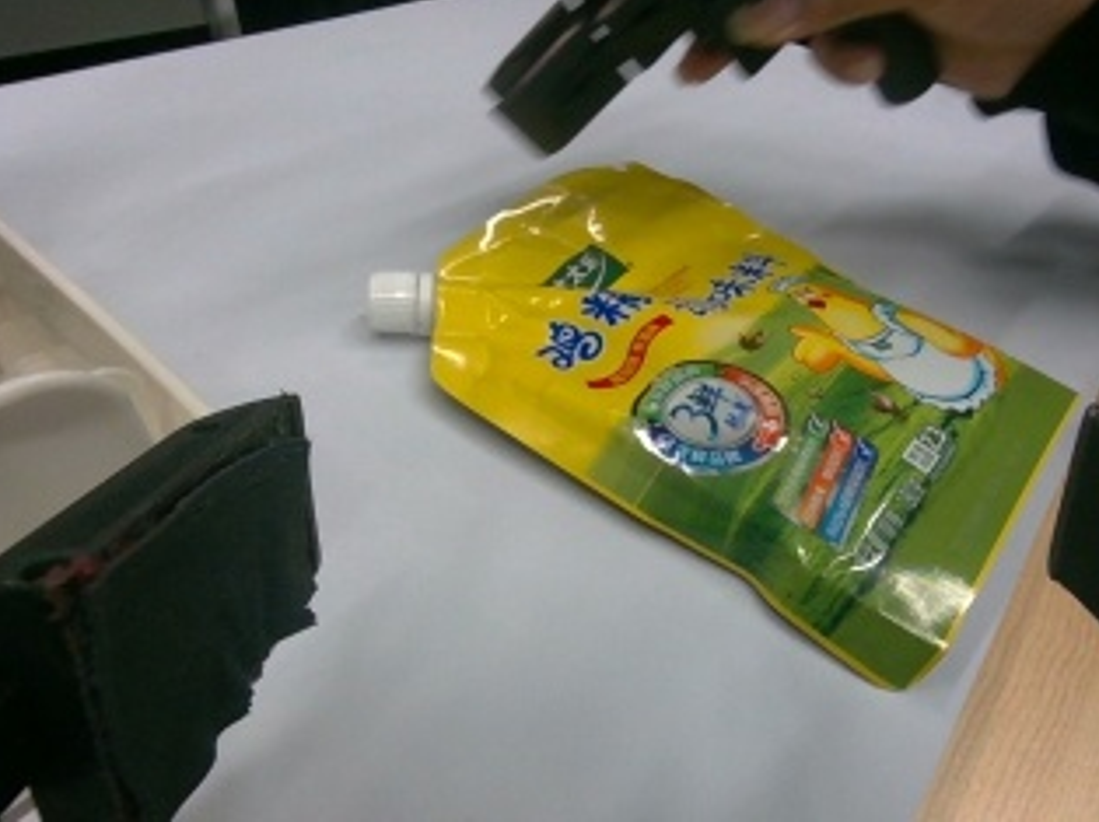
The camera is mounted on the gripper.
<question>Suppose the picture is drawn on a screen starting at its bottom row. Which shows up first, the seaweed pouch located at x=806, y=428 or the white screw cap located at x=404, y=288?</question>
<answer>the seaweed pouch</answer>
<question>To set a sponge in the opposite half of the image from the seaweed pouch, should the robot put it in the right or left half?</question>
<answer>left</answer>
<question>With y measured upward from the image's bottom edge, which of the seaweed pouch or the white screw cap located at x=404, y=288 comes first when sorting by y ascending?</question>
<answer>the seaweed pouch</answer>
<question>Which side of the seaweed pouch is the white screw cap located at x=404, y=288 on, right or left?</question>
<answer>left</answer>
